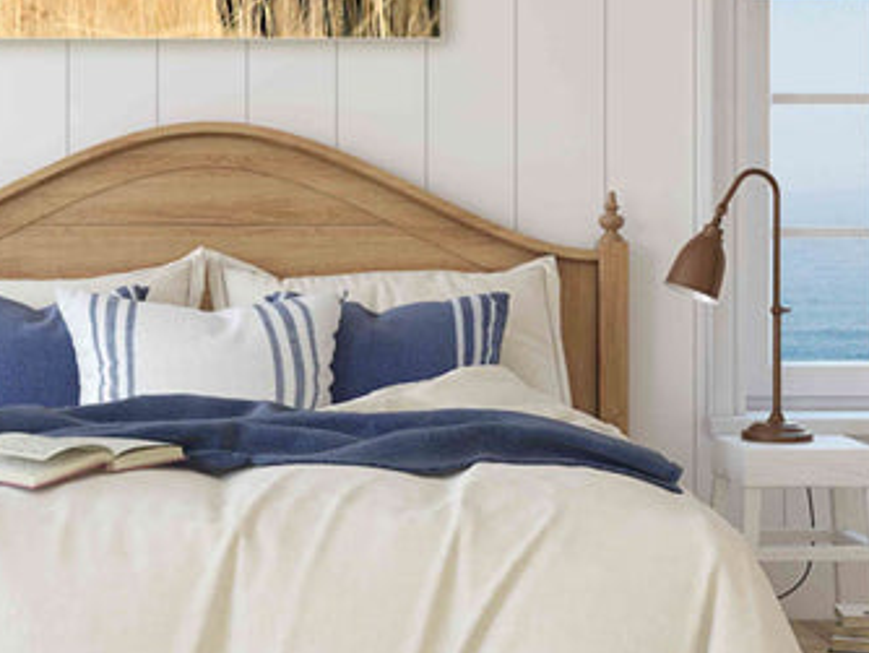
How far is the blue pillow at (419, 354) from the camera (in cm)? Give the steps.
Opposite edges: (333, 351), (503, 341)
Real span ≈ 36.3 cm
Span in pixels = sqrt((503 - 333)^2 + (351 - 341)^2) = 170 px
Focal length ≈ 1710 px
Distance = focal length * real span / span in pixels = 1710 * 36.3 / 170 = 365.1 cm
